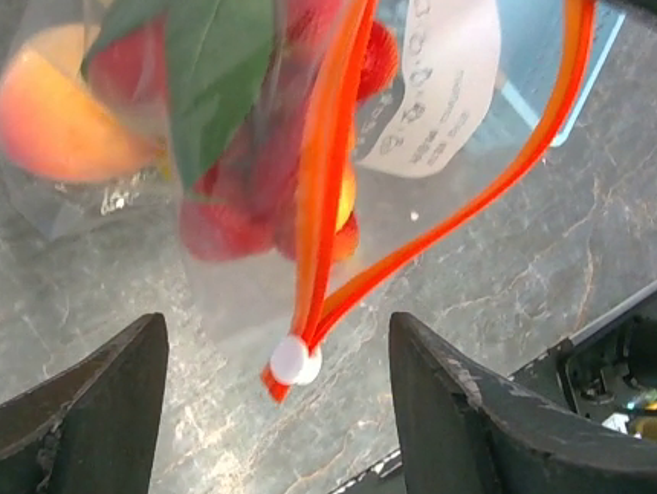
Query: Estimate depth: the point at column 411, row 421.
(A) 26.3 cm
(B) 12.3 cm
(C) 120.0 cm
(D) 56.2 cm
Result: B
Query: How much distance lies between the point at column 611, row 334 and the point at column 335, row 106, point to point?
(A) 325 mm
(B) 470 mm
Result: B
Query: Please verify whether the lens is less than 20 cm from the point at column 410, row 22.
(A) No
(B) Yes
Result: A
